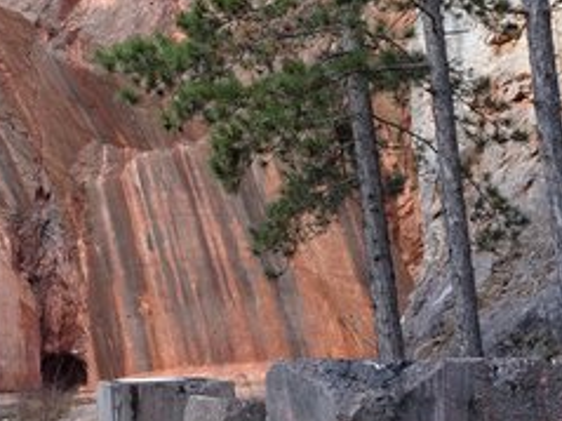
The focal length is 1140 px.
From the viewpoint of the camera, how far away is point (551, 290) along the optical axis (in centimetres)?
1556

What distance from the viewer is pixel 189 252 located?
25.9 m

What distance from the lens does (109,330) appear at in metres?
25.4

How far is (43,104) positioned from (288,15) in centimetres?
1673

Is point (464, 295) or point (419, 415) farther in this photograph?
point (464, 295)

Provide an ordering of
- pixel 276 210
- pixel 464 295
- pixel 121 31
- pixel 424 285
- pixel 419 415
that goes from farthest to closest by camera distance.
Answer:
pixel 121 31 > pixel 424 285 > pixel 276 210 > pixel 464 295 > pixel 419 415

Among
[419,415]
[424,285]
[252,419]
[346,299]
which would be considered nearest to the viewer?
[419,415]

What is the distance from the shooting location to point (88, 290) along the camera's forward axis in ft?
84.7

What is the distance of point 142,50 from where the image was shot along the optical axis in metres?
11.5

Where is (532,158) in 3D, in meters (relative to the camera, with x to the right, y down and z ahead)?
(4.20, -0.89, 20.14)

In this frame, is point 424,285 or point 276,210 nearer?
point 276,210

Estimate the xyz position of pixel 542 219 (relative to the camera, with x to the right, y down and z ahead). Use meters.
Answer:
(4.05, 0.13, 18.78)

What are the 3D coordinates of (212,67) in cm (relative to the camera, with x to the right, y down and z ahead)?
(-71, -150, 1197)

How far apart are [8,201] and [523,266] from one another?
13178 mm

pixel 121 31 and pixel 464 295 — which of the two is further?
pixel 121 31

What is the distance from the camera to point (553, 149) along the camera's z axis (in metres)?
8.53

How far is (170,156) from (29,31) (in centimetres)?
637

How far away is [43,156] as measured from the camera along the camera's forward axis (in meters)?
27.9

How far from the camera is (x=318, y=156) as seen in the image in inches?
560

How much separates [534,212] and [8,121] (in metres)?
14.3

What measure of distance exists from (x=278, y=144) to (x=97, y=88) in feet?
56.3

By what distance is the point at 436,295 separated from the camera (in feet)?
63.2

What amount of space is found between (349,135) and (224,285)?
1033cm
